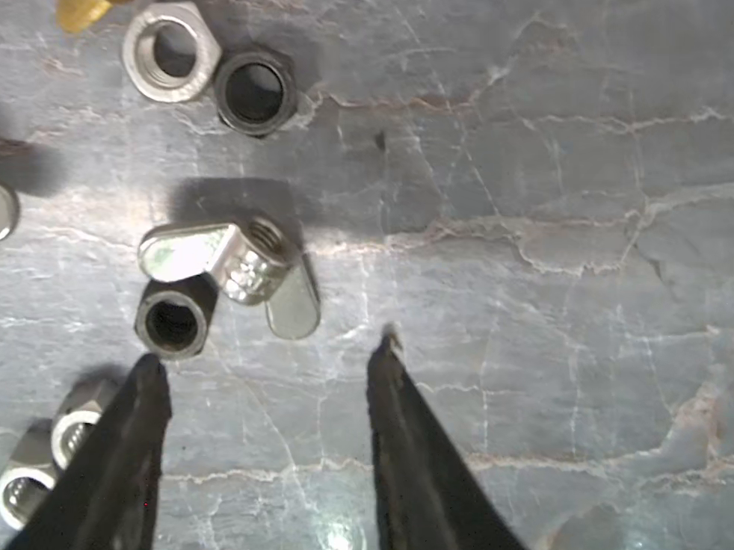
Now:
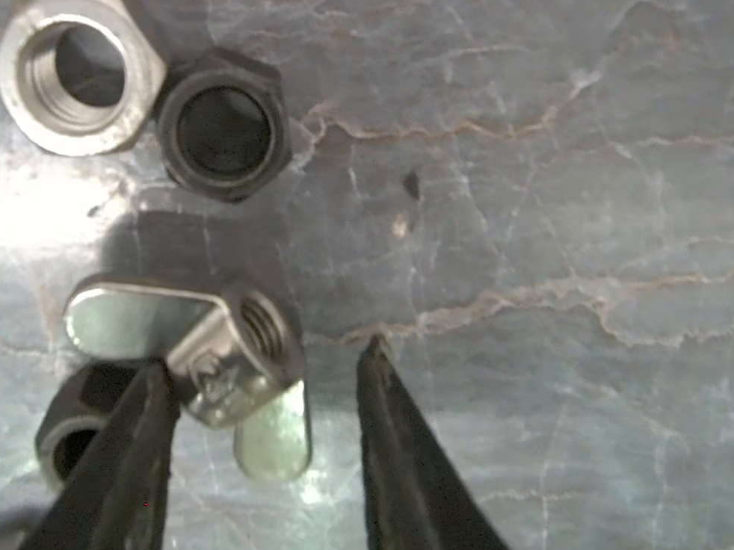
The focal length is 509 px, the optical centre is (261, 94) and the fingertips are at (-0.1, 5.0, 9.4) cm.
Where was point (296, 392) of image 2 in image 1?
[297, 276]
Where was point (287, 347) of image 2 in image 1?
[292, 246]
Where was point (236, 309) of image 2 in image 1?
[246, 230]
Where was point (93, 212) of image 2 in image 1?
[168, 148]
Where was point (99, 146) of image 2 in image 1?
[178, 97]
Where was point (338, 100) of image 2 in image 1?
[330, 80]
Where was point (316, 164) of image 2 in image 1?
[315, 123]
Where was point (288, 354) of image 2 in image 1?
[288, 249]
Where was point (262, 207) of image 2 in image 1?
[279, 151]
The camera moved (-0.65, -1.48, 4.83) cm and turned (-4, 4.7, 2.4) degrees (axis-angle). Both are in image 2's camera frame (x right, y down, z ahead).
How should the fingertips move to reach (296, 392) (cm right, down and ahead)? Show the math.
Same point in image 1: (297, 276)
Lens distortion: small
Corrected for the turn = (297, 276) rotated by (4, -4.7, -2.4) degrees = (262, 236)
Disparity in y = 236 - 392 = -156 px
Pixels from centre = 236 - 94 = 142 px
Depth = (focal length * move down - pixels from centre * move ahead) / disparity = (509 * (-1.48) - 142 * 4.83) / (-156) = (-753.32 - 685.86) / (-156) = -1439.18 / (-156) = 9.2 cm
Right of the camera ~ 0.6 cm
Down from the camera ~ 5.1 cm
From the fingertips = (right, down, depth) - fingertips = (0.6, 5.1, 9.2) - (-0.1, 5.0, 9.4) = (0.7, 0.1, -0.2) cm
Between the fingers? yes
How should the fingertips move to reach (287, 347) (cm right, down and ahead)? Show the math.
Same point in image 1: (292, 246)
Lens distortion: small
Corrected for the turn = (292, 246) rotated by (4, -4.7, -2.4) degrees = (255, 207)
Disparity in y = 207 - 347 = -140 px
Pixels from centre = 207 - 94 = 113 px
Depth = (focal length * move down - pixels from centre * move ahead) / disparity = (509 * (-1.48) - 113 * 4.83) / (-140) = (-753.32 - 545.79) / (-140) = -1299.11 / (-140) = 9.3 cm
Right of the camera ~ 0.5 cm
Down from the camera ~ 4.3 cm
From the fingertips = (right, down, depth) - fingertips = (0.5, 4.3, 9.3) - (-0.1, 5.0, 9.4) = (0.6, -0.7, -0.1) cm
Between the fingers? yes
